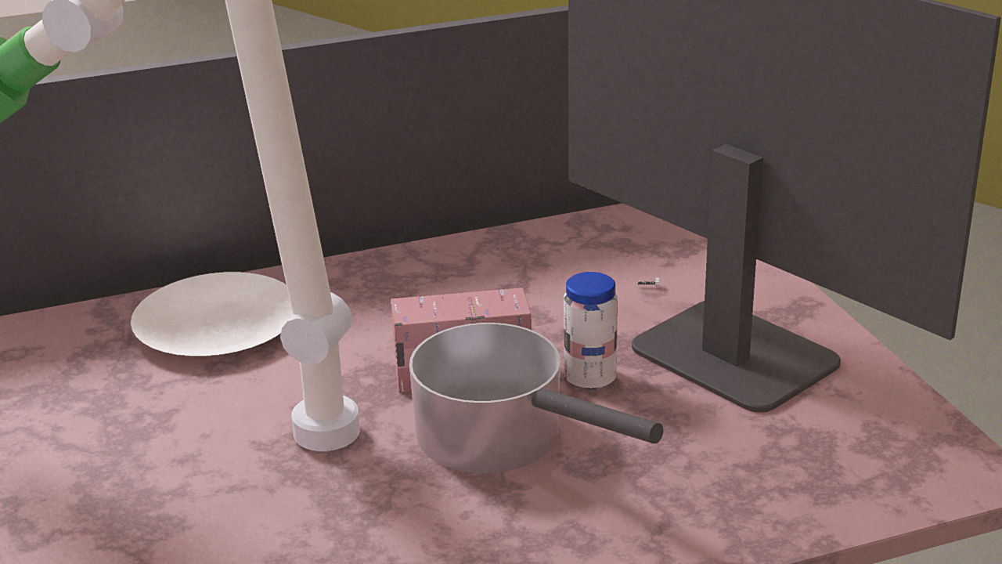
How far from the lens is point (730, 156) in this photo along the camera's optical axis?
1680mm

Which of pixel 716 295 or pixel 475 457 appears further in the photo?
pixel 716 295

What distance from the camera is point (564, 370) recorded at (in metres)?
1.78

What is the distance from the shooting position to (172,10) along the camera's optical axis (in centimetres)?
573.7

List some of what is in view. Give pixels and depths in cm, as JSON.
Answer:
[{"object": "jar", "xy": [590, 330], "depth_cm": 172.5}, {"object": "plate", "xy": [213, 313], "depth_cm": 194.7}]

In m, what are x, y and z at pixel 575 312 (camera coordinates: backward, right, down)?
(-1.721, 0.088, 0.036)

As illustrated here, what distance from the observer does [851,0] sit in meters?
1.51

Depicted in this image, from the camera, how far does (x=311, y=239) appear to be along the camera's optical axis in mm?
1568

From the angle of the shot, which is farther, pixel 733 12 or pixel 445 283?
pixel 445 283

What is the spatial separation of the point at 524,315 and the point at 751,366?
28.8 cm

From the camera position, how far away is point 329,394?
5.417ft

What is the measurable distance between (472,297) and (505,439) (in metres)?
0.24

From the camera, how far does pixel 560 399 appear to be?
1572 millimetres

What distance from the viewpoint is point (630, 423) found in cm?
150.0

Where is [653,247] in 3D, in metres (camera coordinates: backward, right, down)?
(-2.093, 0.217, -0.050)

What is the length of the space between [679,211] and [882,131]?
0.33 metres

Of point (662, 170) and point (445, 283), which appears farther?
point (445, 283)

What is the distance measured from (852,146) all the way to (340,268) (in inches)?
30.75
